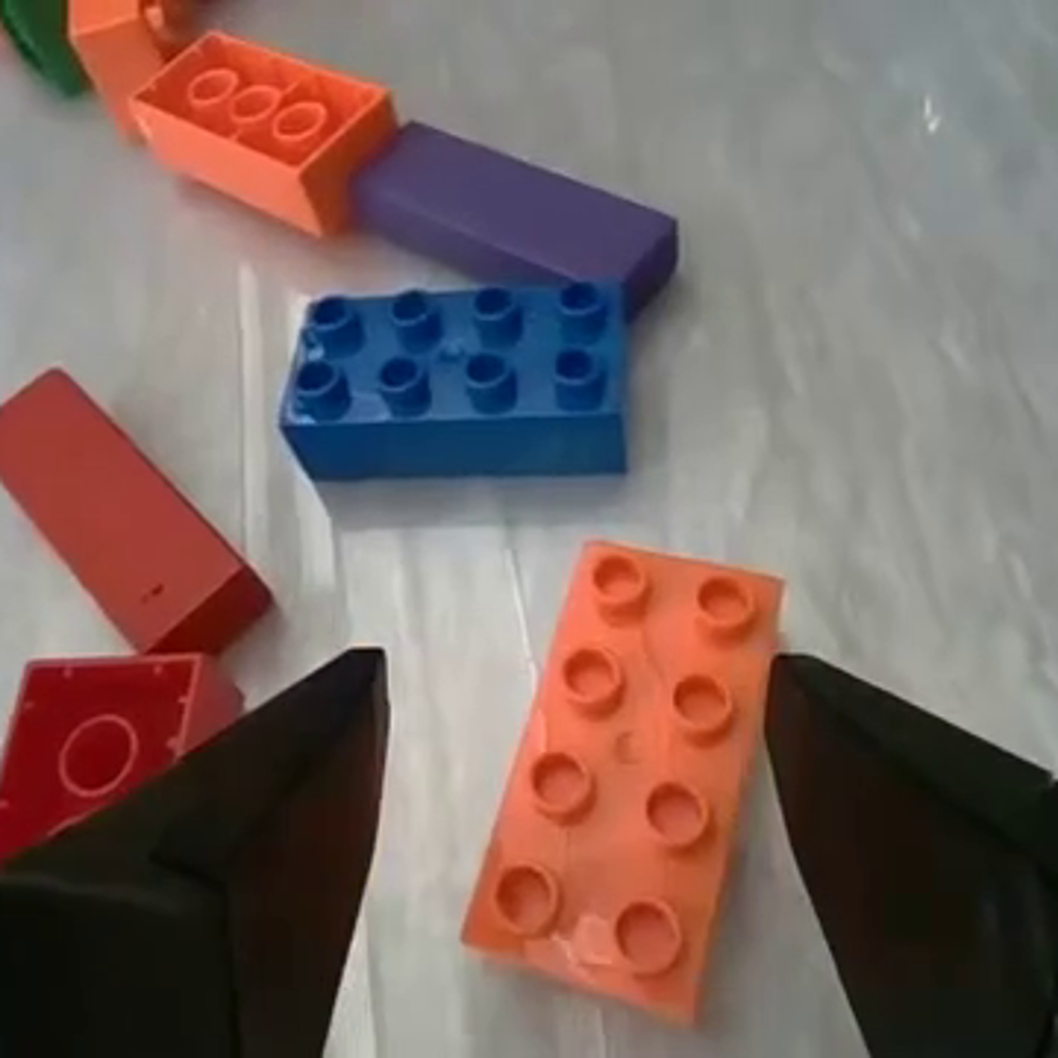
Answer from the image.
To grasp the orange eight-stud block at (633, 750), the gripper must open about 3.0 centimetres.
Of the blue block at (462, 383) and the orange eight-stud block at (633, 750), the shallower in depth is the orange eight-stud block.
At full length, the orange eight-stud block at (633, 750) measures close to 6.2 centimetres.
Between the red long block at (119, 551) and the upturned red cube, the more distant from the lens is the red long block.
